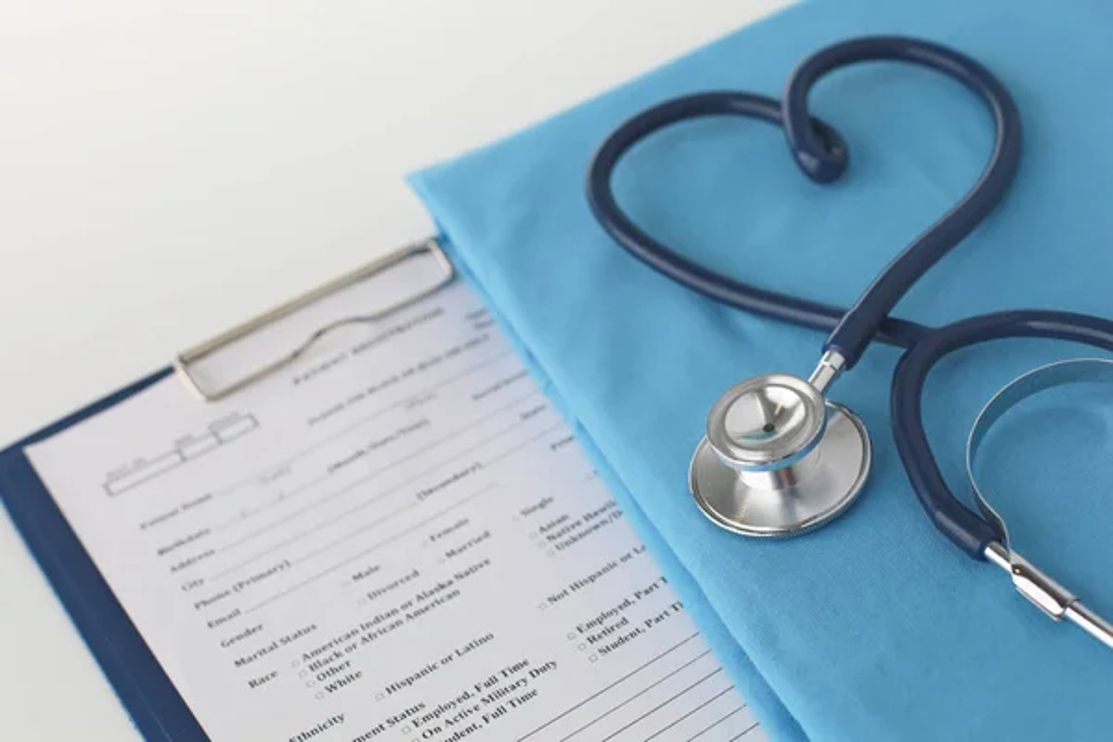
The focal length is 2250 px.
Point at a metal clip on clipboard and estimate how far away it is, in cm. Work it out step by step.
Pixel: (319, 332)
Edges: (182, 377), (442, 255)
Size in the image = √((442 − 182)² + (377 − 255)²) = 287 px
Real size ≈ 8.7 cm
Distance from the camera = focal length × real size ÷ size in the image = 2250 × 8.7 ÷ 287 = 68.2 cm
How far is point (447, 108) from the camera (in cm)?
77.4
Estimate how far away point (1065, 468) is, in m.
0.568
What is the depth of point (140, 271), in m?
0.736
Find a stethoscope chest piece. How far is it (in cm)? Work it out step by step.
Pixel: (778, 459)
Edges: (689, 481), (869, 436)
Size in the image = √((869 − 689)² + (481 − 436)²) = 186 px
Real size ≈ 4.8 cm
Distance from the camera = focal length × real size ÷ size in the image = 2250 × 4.8 ÷ 186 = 58.1 cm
